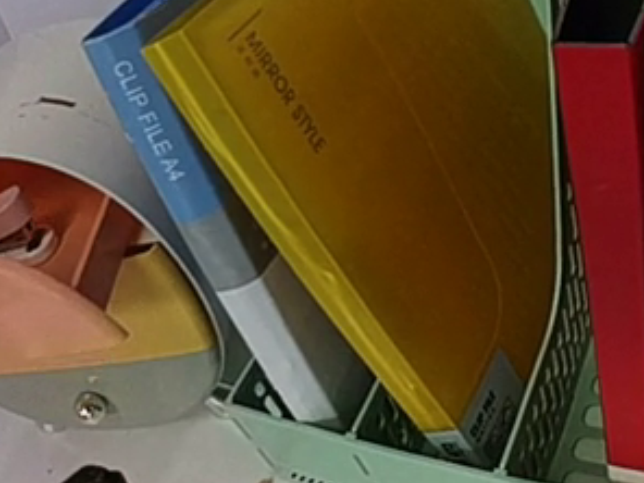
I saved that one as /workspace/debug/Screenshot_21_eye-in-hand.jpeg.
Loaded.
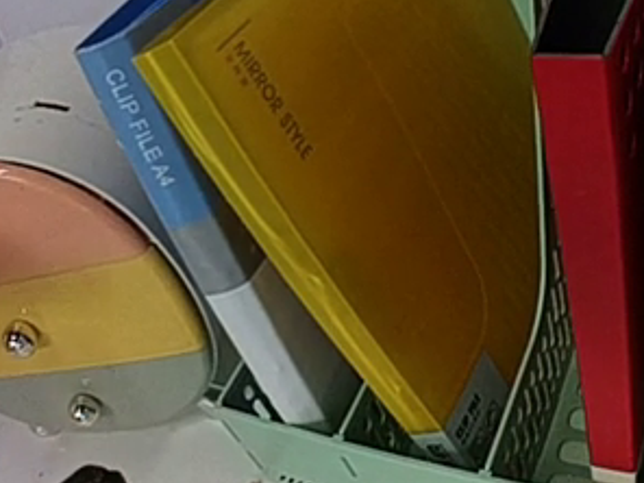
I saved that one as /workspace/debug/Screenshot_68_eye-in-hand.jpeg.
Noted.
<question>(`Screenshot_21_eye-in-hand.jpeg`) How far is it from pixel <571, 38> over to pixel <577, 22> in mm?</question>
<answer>8</answer>
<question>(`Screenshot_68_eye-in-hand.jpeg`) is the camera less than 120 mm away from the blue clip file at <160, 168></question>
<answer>no</answer>
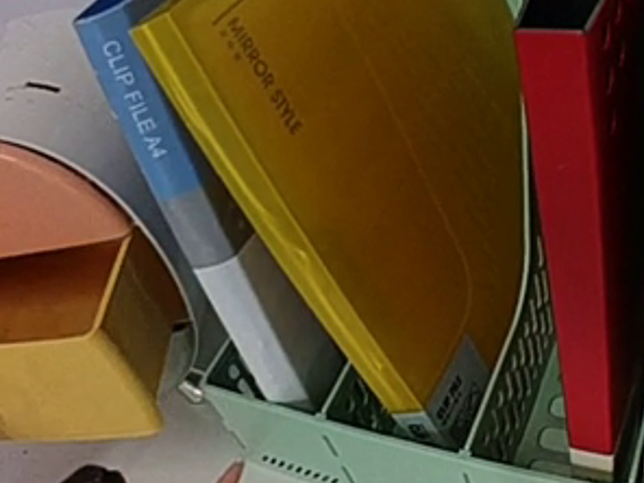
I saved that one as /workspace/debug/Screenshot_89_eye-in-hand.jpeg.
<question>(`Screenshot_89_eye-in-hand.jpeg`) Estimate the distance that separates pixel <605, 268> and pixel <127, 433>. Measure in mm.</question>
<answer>274</answer>
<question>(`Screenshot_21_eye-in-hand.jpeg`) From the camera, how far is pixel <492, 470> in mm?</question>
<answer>365</answer>
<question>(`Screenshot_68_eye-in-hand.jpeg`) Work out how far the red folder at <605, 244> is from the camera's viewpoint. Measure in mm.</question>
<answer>210</answer>
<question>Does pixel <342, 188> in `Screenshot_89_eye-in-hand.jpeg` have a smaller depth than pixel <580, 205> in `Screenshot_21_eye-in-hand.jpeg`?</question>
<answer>no</answer>
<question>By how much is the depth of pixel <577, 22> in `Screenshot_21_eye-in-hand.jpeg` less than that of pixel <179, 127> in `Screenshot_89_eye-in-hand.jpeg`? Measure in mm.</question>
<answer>105</answer>
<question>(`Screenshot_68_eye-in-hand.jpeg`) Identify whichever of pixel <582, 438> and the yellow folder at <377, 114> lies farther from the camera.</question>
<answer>pixel <582, 438></answer>
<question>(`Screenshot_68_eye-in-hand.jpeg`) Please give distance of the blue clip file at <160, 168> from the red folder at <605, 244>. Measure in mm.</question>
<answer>166</answer>
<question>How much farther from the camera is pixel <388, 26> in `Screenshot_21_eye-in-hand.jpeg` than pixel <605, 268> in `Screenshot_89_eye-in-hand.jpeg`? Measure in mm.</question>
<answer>90</answer>
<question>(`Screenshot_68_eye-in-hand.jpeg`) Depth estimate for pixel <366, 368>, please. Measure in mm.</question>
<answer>331</answer>
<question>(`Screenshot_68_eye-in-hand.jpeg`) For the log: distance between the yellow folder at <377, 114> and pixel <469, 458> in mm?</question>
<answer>179</answer>
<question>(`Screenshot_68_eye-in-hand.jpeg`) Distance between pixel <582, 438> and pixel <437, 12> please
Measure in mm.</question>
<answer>261</answer>
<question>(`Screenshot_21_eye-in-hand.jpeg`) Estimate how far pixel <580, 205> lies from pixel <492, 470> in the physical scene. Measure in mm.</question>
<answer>209</answer>
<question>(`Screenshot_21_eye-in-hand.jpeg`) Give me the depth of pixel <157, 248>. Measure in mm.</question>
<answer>398</answer>
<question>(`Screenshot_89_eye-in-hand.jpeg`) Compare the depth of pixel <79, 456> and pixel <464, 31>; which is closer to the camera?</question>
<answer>pixel <464, 31></answer>
